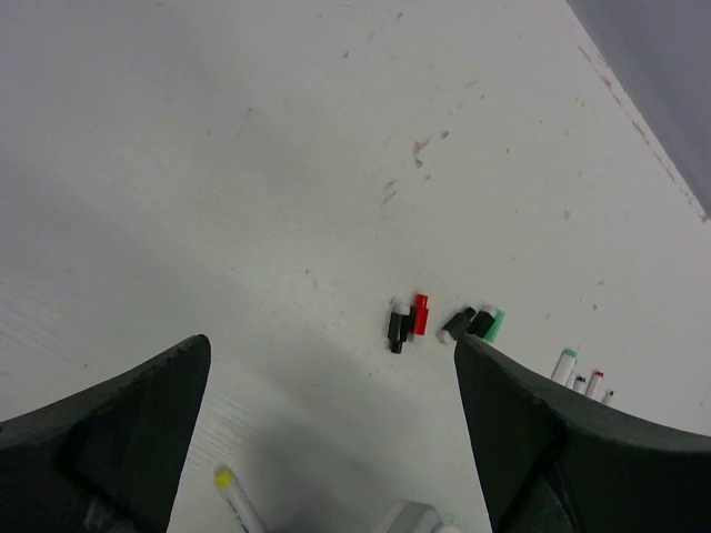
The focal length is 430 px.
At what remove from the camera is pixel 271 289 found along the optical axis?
32.2cm

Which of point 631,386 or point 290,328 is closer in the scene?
point 290,328

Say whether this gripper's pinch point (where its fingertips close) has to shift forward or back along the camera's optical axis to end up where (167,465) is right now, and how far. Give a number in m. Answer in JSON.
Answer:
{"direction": "back", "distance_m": 0.036}

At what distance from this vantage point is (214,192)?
0.992 ft

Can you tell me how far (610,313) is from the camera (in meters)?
0.475

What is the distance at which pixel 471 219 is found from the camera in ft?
1.286

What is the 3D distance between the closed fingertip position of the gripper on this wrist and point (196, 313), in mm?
188

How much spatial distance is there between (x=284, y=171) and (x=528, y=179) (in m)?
0.238

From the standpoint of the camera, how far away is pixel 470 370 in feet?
0.421

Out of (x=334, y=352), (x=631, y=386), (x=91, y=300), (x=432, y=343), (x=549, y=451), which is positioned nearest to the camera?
(x=549, y=451)

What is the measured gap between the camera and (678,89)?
45.8cm

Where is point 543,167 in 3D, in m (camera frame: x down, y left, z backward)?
(-0.101, -0.178, -0.424)

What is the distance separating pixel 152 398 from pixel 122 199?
219mm

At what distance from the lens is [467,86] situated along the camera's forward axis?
0.382 metres

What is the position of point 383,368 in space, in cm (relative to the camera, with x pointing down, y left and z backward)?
(8.2, -1.8, -36.4)

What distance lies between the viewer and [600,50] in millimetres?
448

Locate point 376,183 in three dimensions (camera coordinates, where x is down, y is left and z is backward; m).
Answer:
(-0.070, -0.011, -0.352)

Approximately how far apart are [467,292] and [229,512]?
0.262 metres

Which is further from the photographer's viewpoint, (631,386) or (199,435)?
(631,386)

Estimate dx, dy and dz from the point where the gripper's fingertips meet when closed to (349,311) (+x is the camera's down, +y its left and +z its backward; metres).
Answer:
(0.009, 0.002, -0.200)

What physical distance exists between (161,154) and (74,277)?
9.6 cm

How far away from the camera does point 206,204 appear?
0.301m

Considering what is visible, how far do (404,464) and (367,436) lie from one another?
48mm

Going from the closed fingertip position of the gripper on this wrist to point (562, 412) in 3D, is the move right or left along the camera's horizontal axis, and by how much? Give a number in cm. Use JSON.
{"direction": "right", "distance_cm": 4.6}

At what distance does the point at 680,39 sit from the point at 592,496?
518 mm

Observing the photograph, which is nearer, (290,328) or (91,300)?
(91,300)

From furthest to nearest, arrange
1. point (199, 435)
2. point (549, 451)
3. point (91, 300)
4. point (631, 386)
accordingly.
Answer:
point (631, 386), point (199, 435), point (91, 300), point (549, 451)
